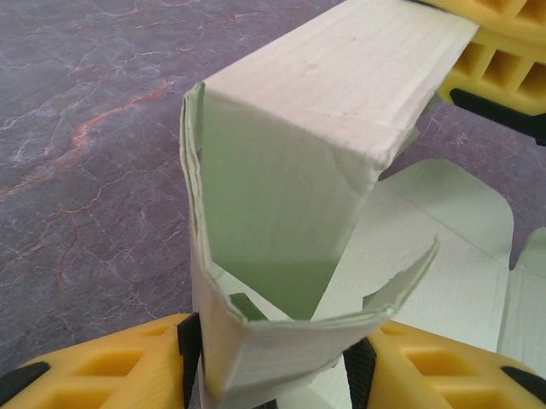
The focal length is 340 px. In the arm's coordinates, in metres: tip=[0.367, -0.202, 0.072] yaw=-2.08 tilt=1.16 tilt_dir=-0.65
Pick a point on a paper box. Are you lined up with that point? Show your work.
Paper box: at (281, 213)
Spot straight below the gripper: (273, 329)
Error right in the picture ≈ -0.010 m (measured in the arm's xy plane; from this camera angle, the point appears right of the landing spot)
Error up in the picture ≈ 0.010 m
Picture right, in the arm's axes = (cos(yaw), sin(yaw)) = (cos(-2.08), sin(-2.08)) = (-0.487, -0.873)
Picture up, in the arm's axes = (-sin(yaw), cos(yaw)) = (0.873, -0.487)
Move = error right × picture right + error up × picture up = -0.010 × (-0.487, -0.873) + 0.010 × (0.873, -0.487) = (0.014, 0.004) m
Target = tip + move = (0.367, -0.202) + (0.014, 0.004) = (0.381, -0.198) m
Length of the move = √(0.014² + 0.004²) = 0.015 m
Lined up (within 0.02 m)? 0.015 < 0.02, so yes
